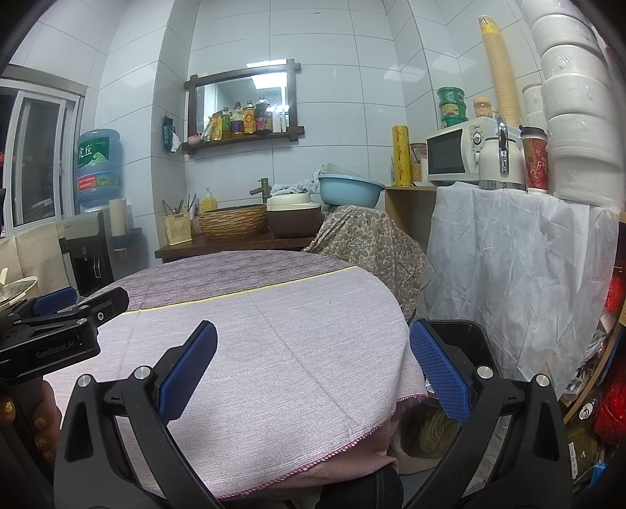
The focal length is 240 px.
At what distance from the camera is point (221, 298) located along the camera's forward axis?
466 mm

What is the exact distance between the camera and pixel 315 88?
49.89 inches

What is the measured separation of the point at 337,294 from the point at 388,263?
65.6 cm

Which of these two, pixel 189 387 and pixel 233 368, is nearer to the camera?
pixel 189 387

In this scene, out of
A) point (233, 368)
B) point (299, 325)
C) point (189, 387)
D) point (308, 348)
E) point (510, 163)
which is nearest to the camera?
point (189, 387)

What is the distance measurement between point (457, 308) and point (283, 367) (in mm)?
655

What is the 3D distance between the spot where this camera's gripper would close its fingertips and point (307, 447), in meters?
0.137

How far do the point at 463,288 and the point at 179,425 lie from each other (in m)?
0.786

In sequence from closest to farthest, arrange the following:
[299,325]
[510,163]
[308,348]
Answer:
[308,348] < [299,325] < [510,163]

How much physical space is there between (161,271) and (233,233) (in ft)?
1.490

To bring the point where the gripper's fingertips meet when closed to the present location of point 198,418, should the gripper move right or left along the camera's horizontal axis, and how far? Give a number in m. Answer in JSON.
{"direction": "left", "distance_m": 0.119}

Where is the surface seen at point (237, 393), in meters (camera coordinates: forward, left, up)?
(0.226, 0.085, -0.157)

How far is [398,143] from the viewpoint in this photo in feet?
3.913

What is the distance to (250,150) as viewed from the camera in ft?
4.417

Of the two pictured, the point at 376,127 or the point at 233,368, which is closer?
the point at 233,368

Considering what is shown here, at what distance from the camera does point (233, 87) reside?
123.0 cm

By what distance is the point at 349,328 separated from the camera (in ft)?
1.152

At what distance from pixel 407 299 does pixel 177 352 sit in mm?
1173

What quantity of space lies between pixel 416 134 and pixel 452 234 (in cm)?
86.0

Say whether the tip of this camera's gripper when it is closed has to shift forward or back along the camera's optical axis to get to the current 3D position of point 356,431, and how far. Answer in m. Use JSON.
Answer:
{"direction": "forward", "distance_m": 0.046}

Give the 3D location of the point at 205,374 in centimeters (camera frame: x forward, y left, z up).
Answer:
(25.1, 13.4, -15.2)

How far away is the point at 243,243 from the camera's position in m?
1.010

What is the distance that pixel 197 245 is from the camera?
1.048 m

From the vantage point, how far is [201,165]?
1.342 meters

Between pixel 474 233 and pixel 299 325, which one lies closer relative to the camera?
pixel 299 325

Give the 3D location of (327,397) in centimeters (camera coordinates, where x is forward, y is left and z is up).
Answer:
(22.1, -1.4, -15.2)

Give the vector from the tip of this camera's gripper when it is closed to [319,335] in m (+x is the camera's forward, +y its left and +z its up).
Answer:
(0.207, -0.006, -0.084)
